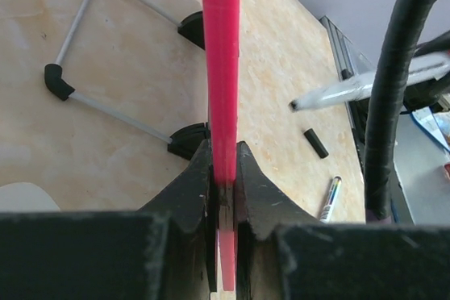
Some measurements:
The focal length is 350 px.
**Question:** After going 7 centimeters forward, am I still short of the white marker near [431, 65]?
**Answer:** no

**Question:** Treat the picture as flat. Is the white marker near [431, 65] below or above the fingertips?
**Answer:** above

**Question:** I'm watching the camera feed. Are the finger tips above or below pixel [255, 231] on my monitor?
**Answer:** above

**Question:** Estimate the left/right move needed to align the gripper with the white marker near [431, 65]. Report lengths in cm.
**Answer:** right by 9.4 centimeters

